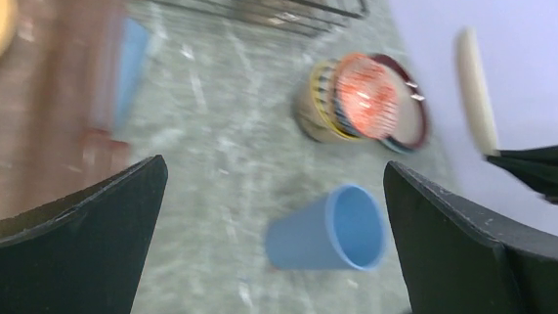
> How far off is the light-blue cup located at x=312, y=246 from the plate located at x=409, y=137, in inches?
About 16.2 inches apart.
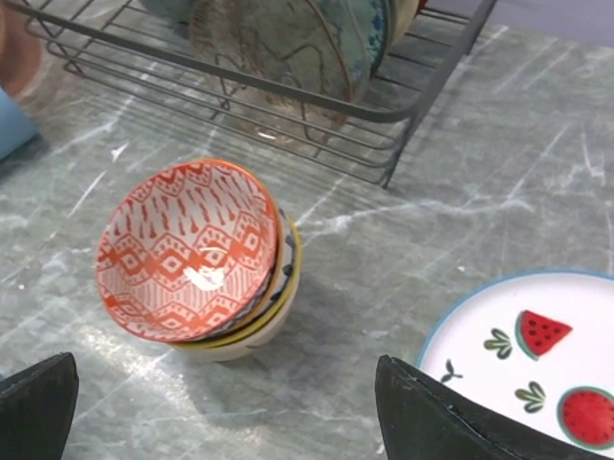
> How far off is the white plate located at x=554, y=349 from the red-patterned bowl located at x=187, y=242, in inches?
About 10.3 inches apart.
